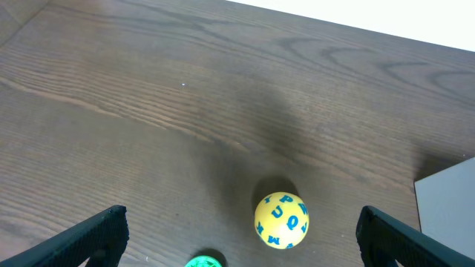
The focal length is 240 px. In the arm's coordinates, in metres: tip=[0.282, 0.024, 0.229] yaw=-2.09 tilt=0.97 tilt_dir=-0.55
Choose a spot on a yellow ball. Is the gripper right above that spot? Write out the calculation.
Yellow ball: pixel (280, 215)
Spot straight below the gripper: (228, 253)
Offset right in the image ≈ 0.056 m
Offset up in the image ≈ 0.035 m
Image right, in the arm's axes = (cos(yaw), sin(yaw)) = (cos(-2.09), sin(-2.09)) = (-0.496, -0.868)
Image up, in the arm's axes = (-sin(yaw), cos(yaw)) = (0.868, -0.496)
Move = offset right × image right + offset up × image up = 0.056 × (-0.496, -0.868) + 0.035 × (0.868, -0.496) = (0.003, -0.066) m
Goal = tip + move = (0.282, 0.024) + (0.003, -0.066) = (0.285, -0.042) m
Distance to move = √(0.003² + (-0.066)²) = 0.066 m
Lined up (within 0.02 m)? 0.066 ≥ 0.02, so no
